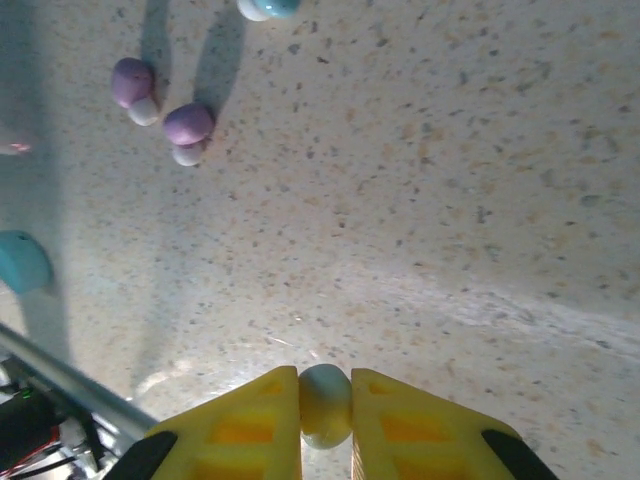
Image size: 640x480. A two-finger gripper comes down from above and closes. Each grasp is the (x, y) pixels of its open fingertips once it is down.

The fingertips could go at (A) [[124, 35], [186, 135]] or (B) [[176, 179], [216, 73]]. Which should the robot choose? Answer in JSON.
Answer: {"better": "B", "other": "finger_hits_object"}

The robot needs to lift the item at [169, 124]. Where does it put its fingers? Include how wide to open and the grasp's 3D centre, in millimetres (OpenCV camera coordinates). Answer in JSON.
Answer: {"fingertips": [[166, 100], [222, 163]], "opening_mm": 40, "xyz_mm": [-53, -47, 163]}

